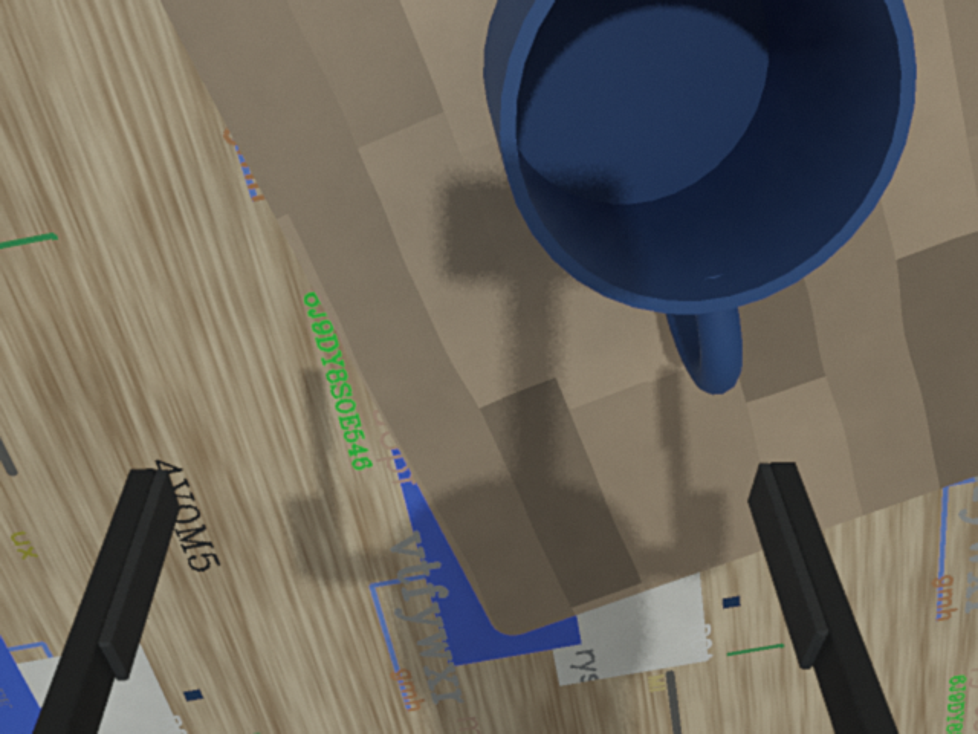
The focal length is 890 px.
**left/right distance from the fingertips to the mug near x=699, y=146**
right by 2.6 inches

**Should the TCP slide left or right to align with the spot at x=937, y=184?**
right

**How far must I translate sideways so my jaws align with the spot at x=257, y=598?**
left by 3.1 inches

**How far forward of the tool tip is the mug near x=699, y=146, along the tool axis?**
5.0 inches

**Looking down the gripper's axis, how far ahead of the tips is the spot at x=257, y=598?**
3.4 inches

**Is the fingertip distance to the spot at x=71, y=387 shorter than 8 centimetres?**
no

